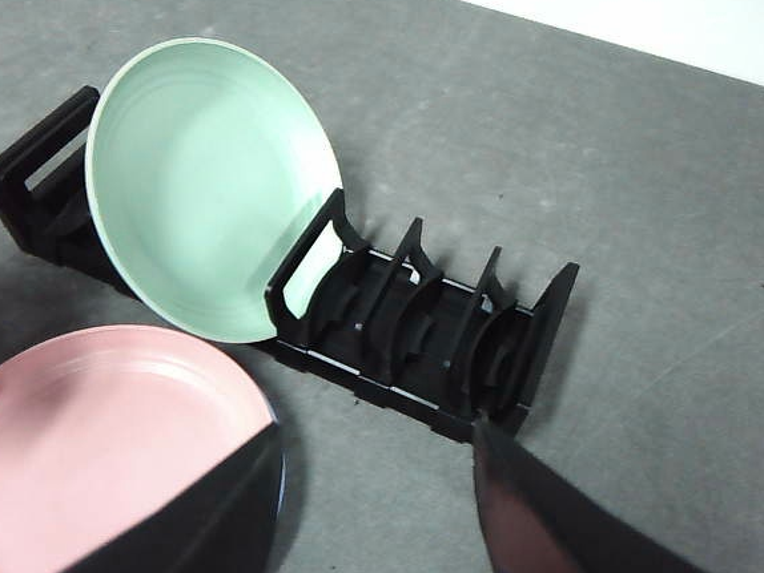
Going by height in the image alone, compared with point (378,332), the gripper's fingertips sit lower.
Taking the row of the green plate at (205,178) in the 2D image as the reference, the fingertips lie below it.
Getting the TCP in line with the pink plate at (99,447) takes 175mm left and 155mm down.
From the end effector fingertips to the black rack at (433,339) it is 320mm.
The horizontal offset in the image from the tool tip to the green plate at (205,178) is 116mm left.
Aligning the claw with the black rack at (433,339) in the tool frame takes 42mm right and 116mm down.
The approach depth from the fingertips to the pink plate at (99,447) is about 218mm.
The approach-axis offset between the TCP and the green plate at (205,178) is 309mm.
